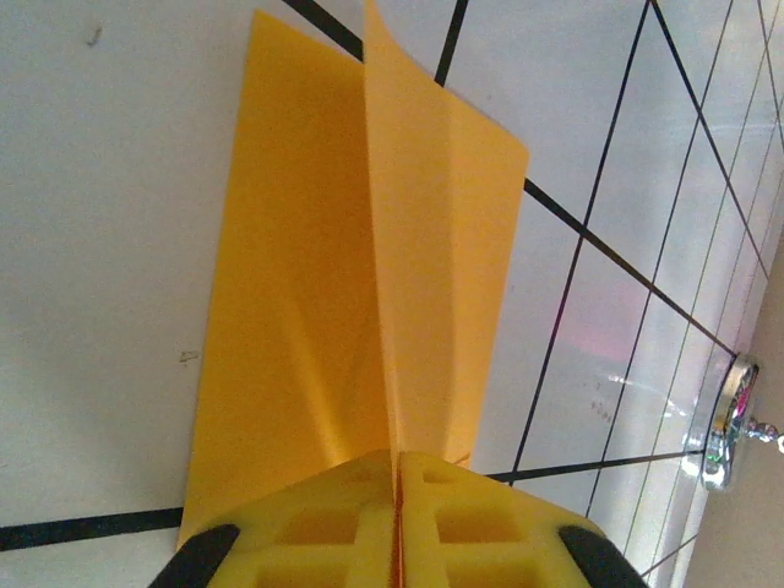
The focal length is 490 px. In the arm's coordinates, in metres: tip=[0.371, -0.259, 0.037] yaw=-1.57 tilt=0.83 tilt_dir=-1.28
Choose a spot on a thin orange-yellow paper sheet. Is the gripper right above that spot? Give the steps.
Thin orange-yellow paper sheet: at (325, 352)
Spot straight below the gripper: (317, 428)
Gap right in the image ≈ 0.003 m
Gap up in the image ≈ 0.018 m
Image right, in the arm's axes = (cos(yaw), sin(yaw)) = (cos(-1.57), sin(-1.57)) = (0.001, -1.000)
Image up, in the arm's axes = (-sin(yaw), cos(yaw)) = (1.000, 0.001)
Move = gap right × image right + gap up × image up = 0.003 × (0.001, -1.000) + 0.018 × (1.000, 0.001) = (0.018, -0.003) m
Target = tip + move = (0.371, -0.259) + (0.018, -0.003) = (0.389, -0.262) m
Distance to move = √(0.018² + (-0.003)²) = 0.018 m
Lined up (within 0.02 m)? 0.018 < 0.02, so yes
